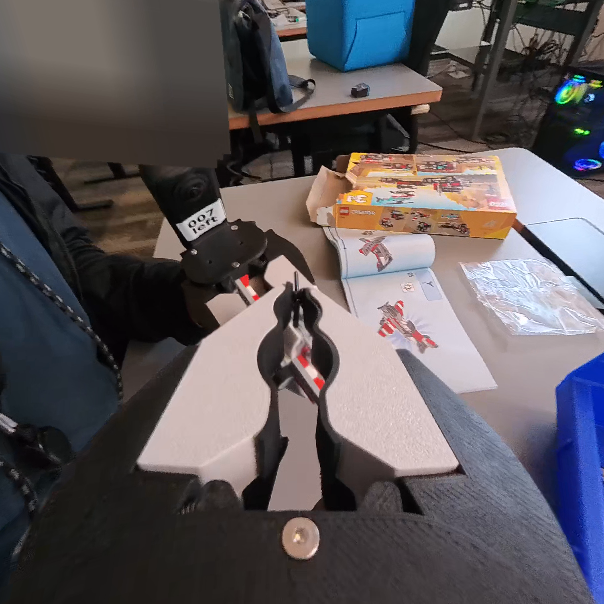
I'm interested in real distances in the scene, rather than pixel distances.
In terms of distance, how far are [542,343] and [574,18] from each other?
10.112 ft

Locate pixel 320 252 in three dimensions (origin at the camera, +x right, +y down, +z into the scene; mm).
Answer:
(29, -78, 515)

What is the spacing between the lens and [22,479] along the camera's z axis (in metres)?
0.216

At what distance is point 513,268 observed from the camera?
44.9 cm

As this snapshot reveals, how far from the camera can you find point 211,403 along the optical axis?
0.076m

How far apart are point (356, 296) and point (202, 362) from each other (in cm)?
36.4

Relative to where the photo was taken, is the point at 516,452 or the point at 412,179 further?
the point at 412,179

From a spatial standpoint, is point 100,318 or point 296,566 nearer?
point 296,566

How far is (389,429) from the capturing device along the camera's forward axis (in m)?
0.071

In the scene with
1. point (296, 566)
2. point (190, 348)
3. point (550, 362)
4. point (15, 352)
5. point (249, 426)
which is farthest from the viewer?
point (550, 362)

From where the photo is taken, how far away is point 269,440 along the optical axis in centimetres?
7.0

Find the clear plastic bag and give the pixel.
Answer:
(529, 297)

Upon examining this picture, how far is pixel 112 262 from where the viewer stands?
362 mm

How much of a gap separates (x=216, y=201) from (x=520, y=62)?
3.095 m

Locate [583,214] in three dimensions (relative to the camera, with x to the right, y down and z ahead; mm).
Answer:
(455, -141, 529)

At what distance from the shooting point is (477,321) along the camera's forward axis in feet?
1.296

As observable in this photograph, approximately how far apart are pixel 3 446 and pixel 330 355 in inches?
10.07

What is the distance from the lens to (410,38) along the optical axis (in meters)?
1.273
